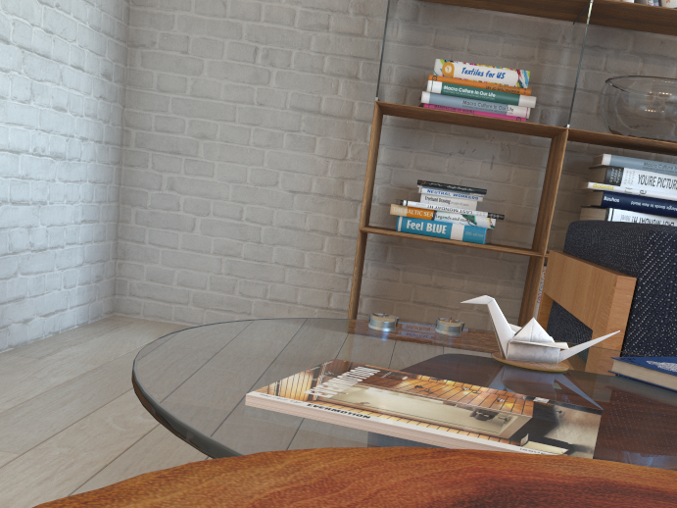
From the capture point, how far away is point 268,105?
3.54m

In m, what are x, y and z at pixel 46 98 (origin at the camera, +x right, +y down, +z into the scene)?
(-0.91, -0.47, 2.91)

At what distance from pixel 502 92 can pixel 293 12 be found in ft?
2.96

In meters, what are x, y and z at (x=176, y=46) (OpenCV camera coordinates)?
(-0.61, -0.77, 3.57)

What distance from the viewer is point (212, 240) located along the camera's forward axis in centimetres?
360

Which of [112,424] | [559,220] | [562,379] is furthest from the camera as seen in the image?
[559,220]

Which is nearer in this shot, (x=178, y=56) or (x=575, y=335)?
(x=575, y=335)

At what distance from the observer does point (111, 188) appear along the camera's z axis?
11.5 ft

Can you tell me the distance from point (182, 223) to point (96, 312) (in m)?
0.50

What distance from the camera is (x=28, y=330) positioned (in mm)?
2874

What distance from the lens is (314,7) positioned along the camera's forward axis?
3.51 m

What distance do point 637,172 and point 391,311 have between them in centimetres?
108

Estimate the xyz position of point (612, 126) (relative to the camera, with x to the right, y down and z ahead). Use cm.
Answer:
(97, -44, 316)

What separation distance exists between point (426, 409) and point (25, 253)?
228cm

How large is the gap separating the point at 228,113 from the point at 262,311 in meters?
0.77

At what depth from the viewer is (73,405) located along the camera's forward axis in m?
2.20

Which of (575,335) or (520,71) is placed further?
(520,71)

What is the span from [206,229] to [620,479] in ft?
10.2

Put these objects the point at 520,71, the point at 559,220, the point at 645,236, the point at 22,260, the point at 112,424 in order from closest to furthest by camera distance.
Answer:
the point at 645,236
the point at 112,424
the point at 22,260
the point at 520,71
the point at 559,220

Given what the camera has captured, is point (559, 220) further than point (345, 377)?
Yes

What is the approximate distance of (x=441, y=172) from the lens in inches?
137

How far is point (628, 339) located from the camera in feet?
5.51

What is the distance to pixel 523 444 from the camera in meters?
0.73
